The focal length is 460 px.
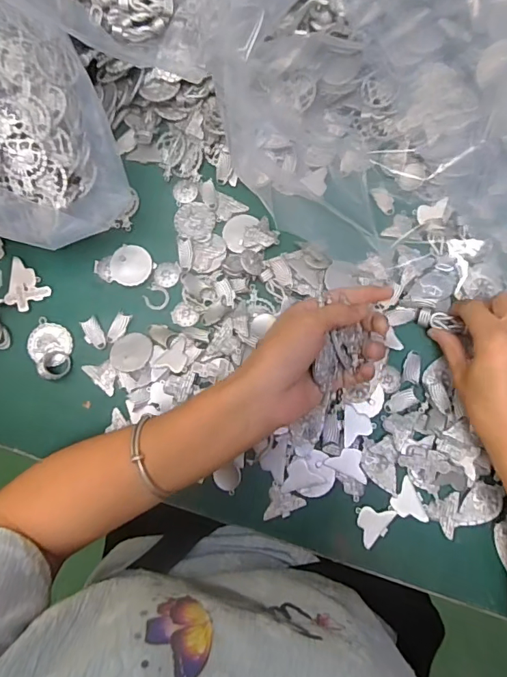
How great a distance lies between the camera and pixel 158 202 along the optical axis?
43.0 centimetres

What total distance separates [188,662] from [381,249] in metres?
0.335

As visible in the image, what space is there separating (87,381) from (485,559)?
0.358 metres

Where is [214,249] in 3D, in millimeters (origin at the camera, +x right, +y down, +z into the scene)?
(-35, -80, 417)

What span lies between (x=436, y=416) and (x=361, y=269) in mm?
140

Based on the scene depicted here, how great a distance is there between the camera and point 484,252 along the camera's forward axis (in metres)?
0.412

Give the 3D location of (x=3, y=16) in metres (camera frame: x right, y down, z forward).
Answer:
(-0.183, -0.235, 0.340)

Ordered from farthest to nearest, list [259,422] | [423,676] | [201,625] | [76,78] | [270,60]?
[423,676]
[270,60]
[76,78]
[259,422]
[201,625]

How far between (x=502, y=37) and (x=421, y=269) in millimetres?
192

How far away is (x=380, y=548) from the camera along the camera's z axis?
37.2cm

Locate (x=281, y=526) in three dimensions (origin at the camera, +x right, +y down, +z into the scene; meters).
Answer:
(0.023, 0.154, 0.379)

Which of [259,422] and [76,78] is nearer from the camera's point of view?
[259,422]

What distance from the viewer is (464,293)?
0.405 m

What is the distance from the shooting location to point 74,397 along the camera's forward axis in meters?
0.402

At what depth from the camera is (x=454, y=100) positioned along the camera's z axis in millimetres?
394

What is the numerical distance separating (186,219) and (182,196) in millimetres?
24

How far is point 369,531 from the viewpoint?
0.374 metres

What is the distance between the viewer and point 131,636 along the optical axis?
9.54 inches

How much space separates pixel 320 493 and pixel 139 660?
7.38 inches

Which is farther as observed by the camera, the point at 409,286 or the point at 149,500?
the point at 409,286

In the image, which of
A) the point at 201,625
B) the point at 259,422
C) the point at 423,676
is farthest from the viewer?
the point at 423,676

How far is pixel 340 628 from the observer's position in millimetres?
299

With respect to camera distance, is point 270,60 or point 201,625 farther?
point 270,60
